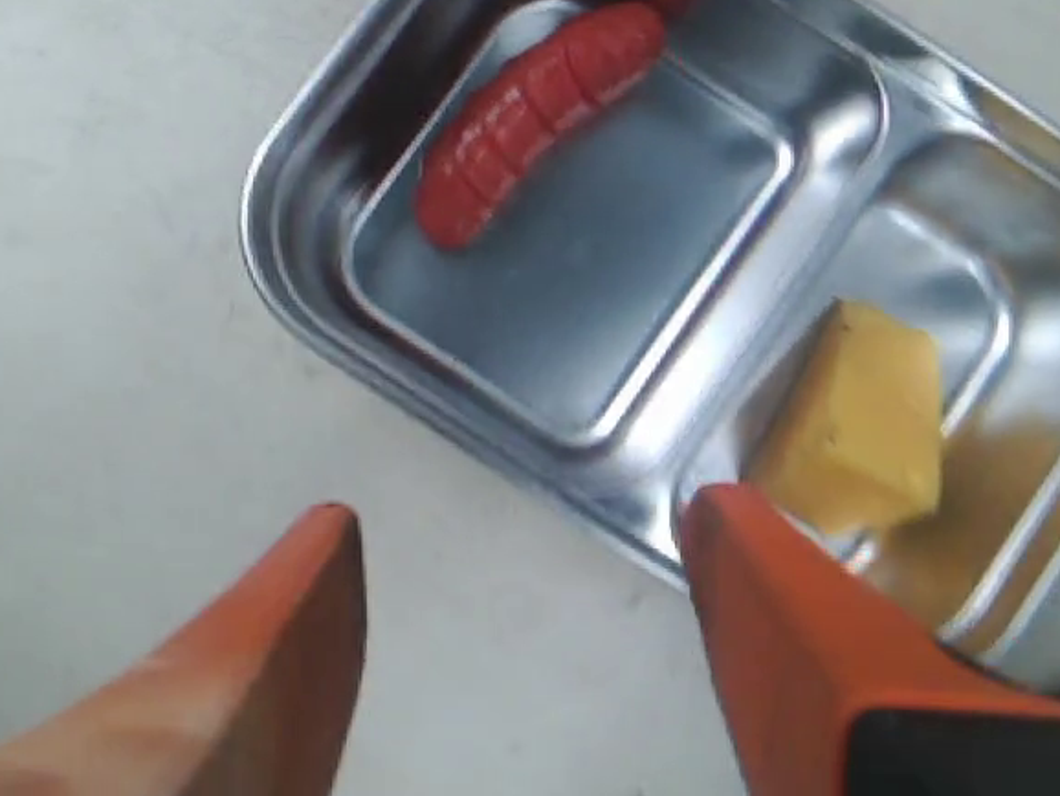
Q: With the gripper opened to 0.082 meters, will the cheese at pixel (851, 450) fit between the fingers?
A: yes
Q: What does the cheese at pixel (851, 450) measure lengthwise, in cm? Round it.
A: 6 centimeters, roughly.
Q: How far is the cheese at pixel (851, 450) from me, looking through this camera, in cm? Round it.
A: 23 centimeters.
